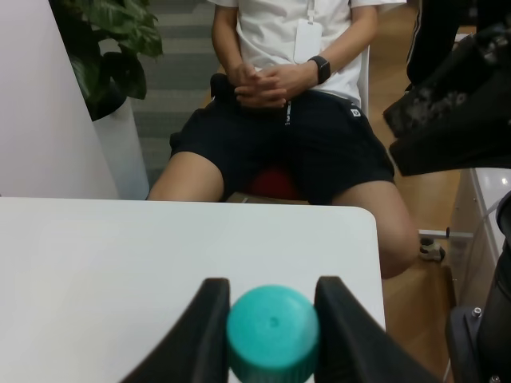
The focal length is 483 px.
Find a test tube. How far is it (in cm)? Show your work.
Location: (271, 332)
Edge pixels: (227, 333), (319, 333)
Size in pixels = 319 - 227 = 92 px
Physical size ≈ 2.0 cm
Distance from the camera = focal length · physical size / size in pixels = 483 · 2.0 / 92 = 10.5 cm
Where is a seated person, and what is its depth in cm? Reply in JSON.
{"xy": [287, 119], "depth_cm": 109.4}
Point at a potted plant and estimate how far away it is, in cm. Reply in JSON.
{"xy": [104, 56], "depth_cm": 144.5}
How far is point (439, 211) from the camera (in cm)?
178.8
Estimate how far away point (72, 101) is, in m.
1.025
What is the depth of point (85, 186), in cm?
109.1
